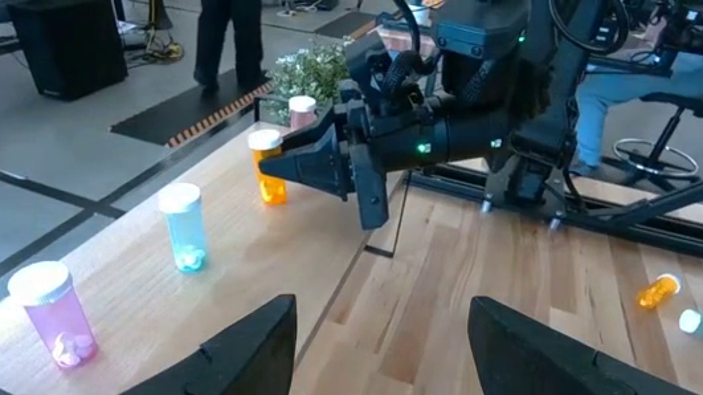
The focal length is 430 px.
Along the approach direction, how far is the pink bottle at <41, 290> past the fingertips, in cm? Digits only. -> 9
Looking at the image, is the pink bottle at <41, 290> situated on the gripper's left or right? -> left
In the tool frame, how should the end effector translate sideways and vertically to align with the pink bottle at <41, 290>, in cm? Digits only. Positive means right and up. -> (-16, -4)
